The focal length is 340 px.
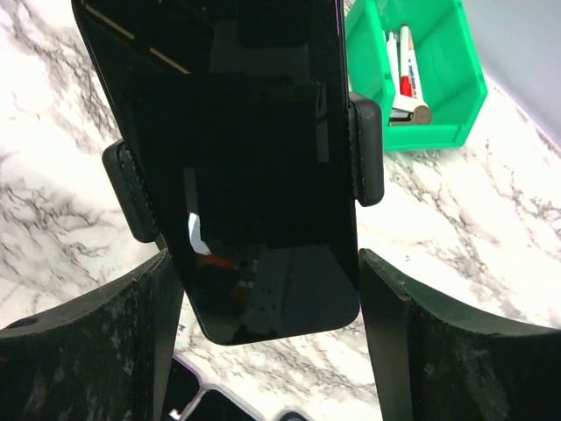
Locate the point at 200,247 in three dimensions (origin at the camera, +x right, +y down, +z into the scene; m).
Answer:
(-0.030, 0.013, 0.125)

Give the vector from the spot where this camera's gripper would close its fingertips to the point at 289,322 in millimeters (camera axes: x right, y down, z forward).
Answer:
(9, 29, 2)

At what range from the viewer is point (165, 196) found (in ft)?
0.373

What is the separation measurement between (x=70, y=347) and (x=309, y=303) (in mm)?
97

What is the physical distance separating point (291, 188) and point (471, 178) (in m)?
0.384

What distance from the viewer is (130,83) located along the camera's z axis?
0.317 ft

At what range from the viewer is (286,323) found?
15.1 centimetres

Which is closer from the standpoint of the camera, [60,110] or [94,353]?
[94,353]

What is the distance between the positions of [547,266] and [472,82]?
0.251 metres

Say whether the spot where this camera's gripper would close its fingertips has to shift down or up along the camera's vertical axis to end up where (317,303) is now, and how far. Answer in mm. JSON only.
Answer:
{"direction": "down", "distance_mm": 20}

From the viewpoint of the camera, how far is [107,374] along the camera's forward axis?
8.1 centimetres

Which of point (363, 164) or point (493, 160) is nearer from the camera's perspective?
point (363, 164)

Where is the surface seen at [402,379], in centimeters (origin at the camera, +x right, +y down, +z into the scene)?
(3.2, 4.4, 9.0)

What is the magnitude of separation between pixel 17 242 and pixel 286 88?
29.5 cm

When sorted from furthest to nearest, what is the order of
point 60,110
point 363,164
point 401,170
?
point 401,170, point 60,110, point 363,164

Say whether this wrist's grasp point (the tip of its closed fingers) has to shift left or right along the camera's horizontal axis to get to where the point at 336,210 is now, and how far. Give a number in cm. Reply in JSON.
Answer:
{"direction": "right", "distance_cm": 2.5}

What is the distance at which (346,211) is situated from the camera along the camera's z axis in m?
0.125

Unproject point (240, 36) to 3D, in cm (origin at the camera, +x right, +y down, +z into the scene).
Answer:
(-1.2, -4.9, 9.4)

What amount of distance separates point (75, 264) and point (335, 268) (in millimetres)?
252

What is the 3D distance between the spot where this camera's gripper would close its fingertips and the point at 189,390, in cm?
20.1

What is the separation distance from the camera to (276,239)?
0.128 meters

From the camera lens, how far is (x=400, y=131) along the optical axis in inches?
13.92

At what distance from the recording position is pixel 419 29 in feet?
1.367

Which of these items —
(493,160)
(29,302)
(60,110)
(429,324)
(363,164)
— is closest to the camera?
(429,324)

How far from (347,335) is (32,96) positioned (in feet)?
1.226

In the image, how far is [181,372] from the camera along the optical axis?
0.286 m

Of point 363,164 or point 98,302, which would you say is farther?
point 363,164
